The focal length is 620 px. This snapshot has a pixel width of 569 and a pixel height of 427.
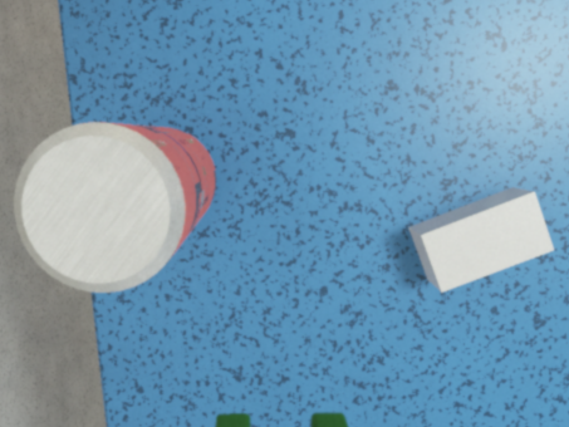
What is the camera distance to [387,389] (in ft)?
1.099

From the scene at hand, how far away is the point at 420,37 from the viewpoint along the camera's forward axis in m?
0.312

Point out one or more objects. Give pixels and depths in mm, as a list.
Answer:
- can (111, 202): 184 mm
- block (481, 237): 300 mm

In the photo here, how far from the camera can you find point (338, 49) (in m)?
0.311

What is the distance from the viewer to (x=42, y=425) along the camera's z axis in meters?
0.627

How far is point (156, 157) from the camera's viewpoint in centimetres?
18.4

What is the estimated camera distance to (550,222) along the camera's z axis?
1.070ft

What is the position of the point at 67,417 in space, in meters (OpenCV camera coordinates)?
(-0.254, 0.238, 0.702)

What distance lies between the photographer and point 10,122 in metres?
0.605

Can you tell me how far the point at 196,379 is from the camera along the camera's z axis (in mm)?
331
